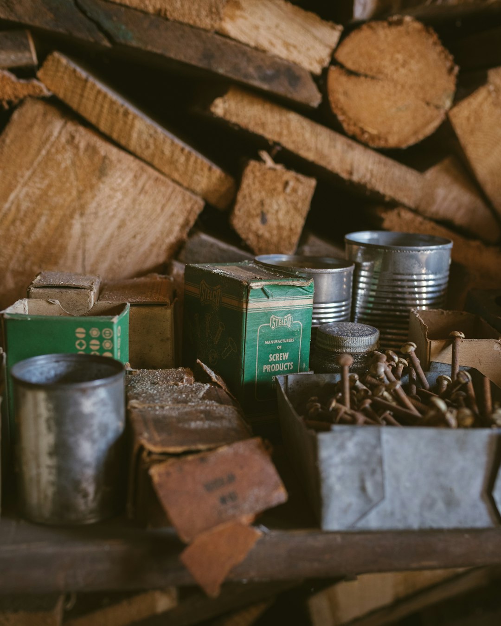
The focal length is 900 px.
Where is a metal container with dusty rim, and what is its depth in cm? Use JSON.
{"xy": [69, 437], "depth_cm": 57.0}
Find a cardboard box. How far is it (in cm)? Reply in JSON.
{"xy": [173, 429], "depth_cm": 59.8}
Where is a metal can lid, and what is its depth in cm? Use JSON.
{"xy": [347, 337], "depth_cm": 70.9}
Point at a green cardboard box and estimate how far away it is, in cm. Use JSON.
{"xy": [248, 326], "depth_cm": 68.5}
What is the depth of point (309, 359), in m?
0.735
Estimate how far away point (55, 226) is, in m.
0.790
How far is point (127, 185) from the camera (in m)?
0.796
